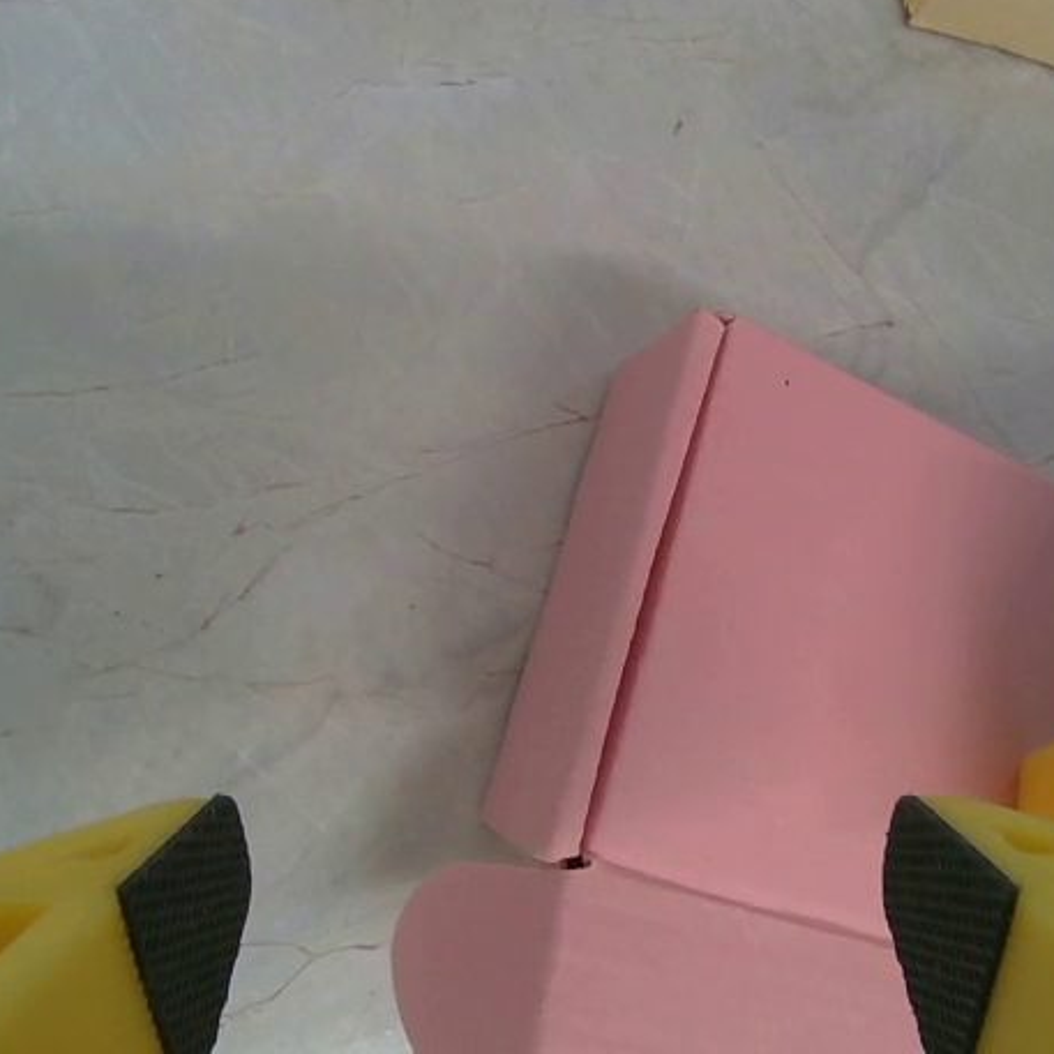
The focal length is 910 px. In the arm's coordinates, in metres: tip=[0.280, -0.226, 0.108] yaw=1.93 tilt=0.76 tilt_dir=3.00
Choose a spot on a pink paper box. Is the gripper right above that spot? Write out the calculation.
Pink paper box: pixel (824, 610)
Going straight down, the gripper lands at: (367, 773)
Error right in the image: about 0.074 m
Error up in the image: about 0.030 m
Image right, in the arm's axes = (cos(yaw), sin(yaw)) = (cos(1.93), sin(1.93)) = (-0.352, 0.936)
Image up, in the arm's axes = (-sin(yaw), cos(yaw)) = (-0.936, -0.352)
Move = error right * image right + error up * image up = 0.074 * (-0.352, 0.936) + 0.030 * (-0.936, -0.352) = (-0.054, 0.059) m
Target = tip + move = (0.280, -0.226) + (-0.054, 0.059) = (0.226, -0.167) m
Length of the move = sqrt((-0.054)^2 + 0.059^2) = 0.080 m
Lined up (within 0.02 m)? 0.080 >= 0.02, so no
